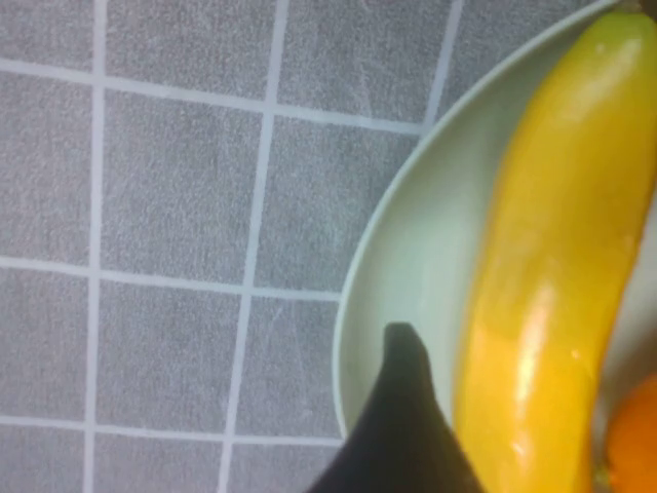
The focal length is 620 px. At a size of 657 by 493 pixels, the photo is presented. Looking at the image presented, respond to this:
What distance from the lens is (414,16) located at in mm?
152

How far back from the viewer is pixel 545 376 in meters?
0.148

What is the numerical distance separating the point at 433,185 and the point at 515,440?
6.7 centimetres

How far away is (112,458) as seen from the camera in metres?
0.198

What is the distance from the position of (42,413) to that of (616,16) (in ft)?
0.621

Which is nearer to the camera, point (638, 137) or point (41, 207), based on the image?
point (638, 137)

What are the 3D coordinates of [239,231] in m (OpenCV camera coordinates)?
(-0.022, -0.006, 0.171)

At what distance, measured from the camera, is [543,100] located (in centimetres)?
14.3

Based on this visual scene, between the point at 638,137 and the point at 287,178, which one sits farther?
the point at 287,178

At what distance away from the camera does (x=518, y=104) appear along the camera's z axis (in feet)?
0.504

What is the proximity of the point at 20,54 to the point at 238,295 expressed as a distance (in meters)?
0.082

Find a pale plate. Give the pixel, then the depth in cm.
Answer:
(406, 257), 17.0 cm

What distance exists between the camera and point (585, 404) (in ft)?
0.498

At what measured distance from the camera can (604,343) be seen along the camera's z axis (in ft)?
0.487

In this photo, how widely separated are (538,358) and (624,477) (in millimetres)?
46

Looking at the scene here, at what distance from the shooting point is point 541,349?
0.146 m

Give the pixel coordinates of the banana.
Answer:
(554, 257)

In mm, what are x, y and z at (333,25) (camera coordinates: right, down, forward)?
(3, -56, 152)
